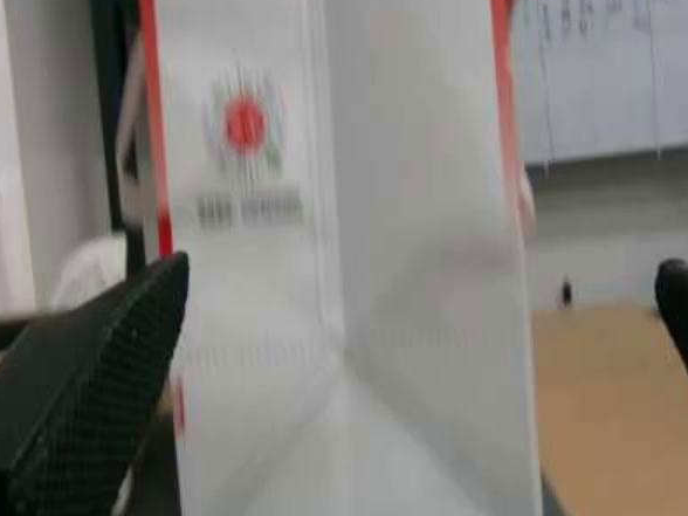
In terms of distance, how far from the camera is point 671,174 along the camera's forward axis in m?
2.816

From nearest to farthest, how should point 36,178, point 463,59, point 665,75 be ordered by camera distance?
point 463,59 → point 36,178 → point 665,75

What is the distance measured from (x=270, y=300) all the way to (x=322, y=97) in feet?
0.279

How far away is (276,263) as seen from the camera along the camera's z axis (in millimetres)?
306

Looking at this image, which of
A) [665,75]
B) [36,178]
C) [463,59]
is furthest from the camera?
[665,75]

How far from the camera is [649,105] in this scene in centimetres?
245.1

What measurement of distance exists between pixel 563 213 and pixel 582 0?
2.674 feet

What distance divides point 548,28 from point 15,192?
2.231 meters

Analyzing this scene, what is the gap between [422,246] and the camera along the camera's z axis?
286 mm

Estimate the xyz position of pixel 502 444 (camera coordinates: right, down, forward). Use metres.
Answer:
(0.081, 0.071, 0.285)

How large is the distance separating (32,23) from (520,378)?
35.30 inches

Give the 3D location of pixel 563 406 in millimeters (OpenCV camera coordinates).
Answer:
(183, 93, 466)

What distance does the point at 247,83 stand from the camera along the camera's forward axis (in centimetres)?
30.2

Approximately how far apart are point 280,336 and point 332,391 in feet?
0.117

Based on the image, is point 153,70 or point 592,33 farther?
point 592,33

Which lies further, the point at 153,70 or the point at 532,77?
the point at 532,77

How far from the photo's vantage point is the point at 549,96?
8.145ft

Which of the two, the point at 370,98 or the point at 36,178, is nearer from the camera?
the point at 370,98

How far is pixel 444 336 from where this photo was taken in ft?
0.944

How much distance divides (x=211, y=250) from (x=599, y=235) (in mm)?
2921

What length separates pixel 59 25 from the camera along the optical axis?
0.971m

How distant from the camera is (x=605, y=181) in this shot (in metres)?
2.842

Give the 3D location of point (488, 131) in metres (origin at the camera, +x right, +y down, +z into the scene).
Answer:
(0.070, -0.045, 0.270)
